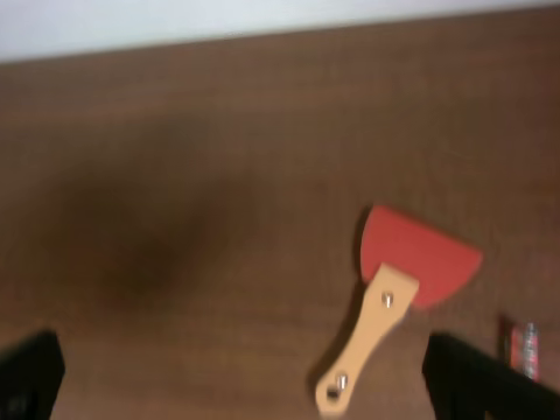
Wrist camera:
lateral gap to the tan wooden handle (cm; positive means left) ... -12.6
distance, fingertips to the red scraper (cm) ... 27.7
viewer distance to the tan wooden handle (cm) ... 31.6
